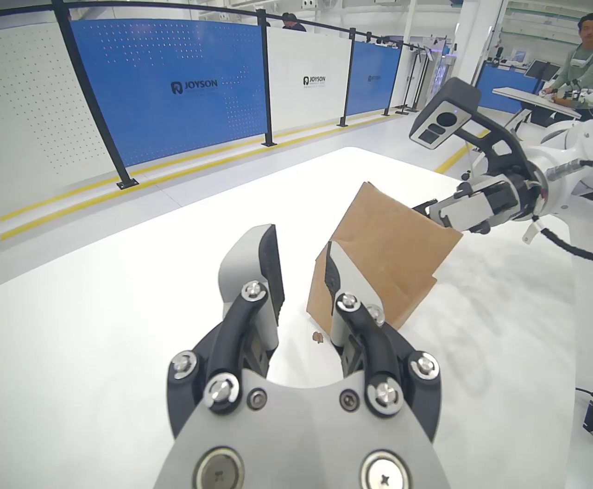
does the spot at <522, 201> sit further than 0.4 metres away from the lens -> No.
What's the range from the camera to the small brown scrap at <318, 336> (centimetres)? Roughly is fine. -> Roughly 24 centimetres from the viewpoint.
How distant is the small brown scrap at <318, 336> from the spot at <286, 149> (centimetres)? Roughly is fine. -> I get 260 centimetres.
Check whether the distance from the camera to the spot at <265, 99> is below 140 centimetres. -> No.
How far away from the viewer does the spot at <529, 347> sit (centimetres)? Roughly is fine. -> That's 23 centimetres.
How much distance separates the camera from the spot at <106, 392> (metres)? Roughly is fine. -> That's 0.19 metres.
